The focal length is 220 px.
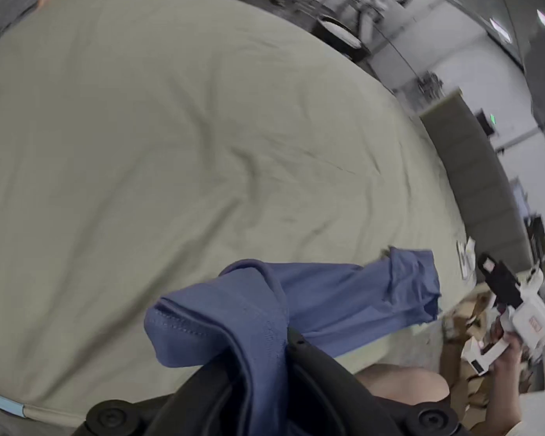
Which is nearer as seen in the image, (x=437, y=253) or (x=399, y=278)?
(x=399, y=278)

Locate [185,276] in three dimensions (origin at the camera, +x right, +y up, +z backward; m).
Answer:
(-0.092, -0.061, -0.217)

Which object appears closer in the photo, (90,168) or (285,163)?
(90,168)

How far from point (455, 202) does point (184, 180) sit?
4.362 ft

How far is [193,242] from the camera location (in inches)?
9.21

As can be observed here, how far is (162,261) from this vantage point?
21.0 cm

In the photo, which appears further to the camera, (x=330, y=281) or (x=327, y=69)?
(x=327, y=69)

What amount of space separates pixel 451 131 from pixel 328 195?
4.172 feet

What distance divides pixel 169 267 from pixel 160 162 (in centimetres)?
12.8

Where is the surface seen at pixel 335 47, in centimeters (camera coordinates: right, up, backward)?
(70.4, 196.6, -201.7)

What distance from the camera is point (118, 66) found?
253mm

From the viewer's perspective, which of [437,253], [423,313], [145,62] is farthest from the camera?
[437,253]

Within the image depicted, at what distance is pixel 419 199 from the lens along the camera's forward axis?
0.629 m

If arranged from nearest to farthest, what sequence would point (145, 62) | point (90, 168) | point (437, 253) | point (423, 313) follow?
1. point (90, 168)
2. point (145, 62)
3. point (423, 313)
4. point (437, 253)

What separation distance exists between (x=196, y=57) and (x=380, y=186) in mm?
488

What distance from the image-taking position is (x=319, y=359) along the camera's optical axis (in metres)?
0.072

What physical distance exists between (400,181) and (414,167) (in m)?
0.221

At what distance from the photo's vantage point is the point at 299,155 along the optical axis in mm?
374

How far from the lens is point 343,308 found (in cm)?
27.9

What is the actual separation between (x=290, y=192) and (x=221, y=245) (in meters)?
0.139

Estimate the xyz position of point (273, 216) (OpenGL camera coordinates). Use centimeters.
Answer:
(0.2, 0.2, -30.1)

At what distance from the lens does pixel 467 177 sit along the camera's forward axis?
0.916 meters

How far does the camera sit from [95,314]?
156mm
